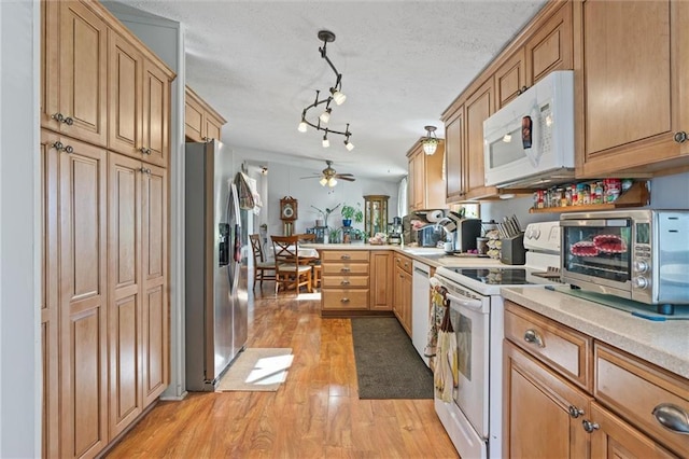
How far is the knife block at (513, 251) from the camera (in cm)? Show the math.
Endpoints: (520, 232), (520, 265)
Physical size ≈ 21.3 cm
Apparent size = 265 - 232 = 33 px
Focal length ≈ 350 px
Depth = focal length × physical size / apparent size = 350 × 21.3 / 33 = 225.9 cm
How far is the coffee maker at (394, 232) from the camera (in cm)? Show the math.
Endpoints: (396, 216), (395, 244)
Physical size ≈ 39.5 cm
Apparent size = √((396 - 395)² + (244 - 216)²) = 28 px
Depth = focal length × physical size / apparent size = 350 × 39.5 / 28 = 493.8 cm
